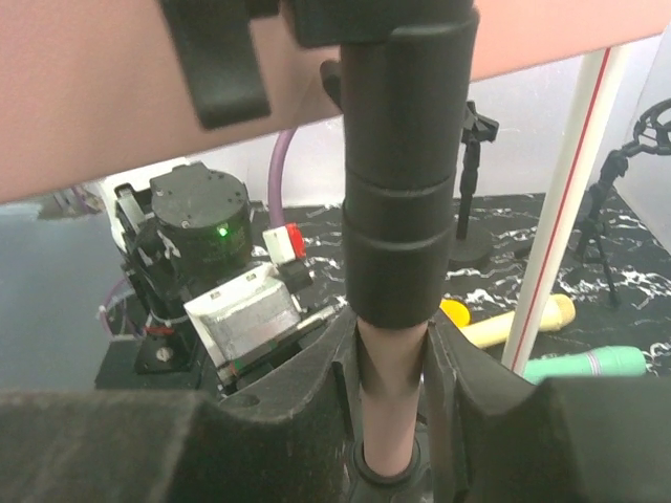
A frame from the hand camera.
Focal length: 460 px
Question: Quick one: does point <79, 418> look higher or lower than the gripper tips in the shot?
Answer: In the shot, point <79, 418> appears lower than the gripper tips.

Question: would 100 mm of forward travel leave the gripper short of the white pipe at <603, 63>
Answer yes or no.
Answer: Yes.

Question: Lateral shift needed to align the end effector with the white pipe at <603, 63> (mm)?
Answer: Maybe 121 mm right.

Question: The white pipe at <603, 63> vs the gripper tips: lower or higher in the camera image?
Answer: The white pipe at <603, 63> is higher in the camera image.

